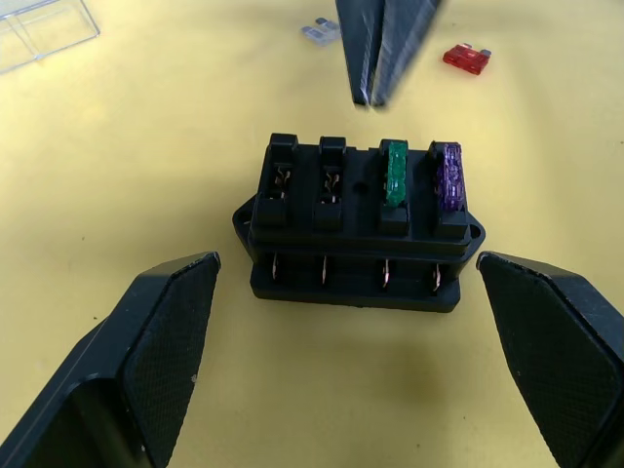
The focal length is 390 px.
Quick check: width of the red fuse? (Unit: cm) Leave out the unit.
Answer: 1.7
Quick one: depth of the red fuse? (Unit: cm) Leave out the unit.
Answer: 17.0
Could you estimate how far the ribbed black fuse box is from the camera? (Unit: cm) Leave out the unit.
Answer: 10.4
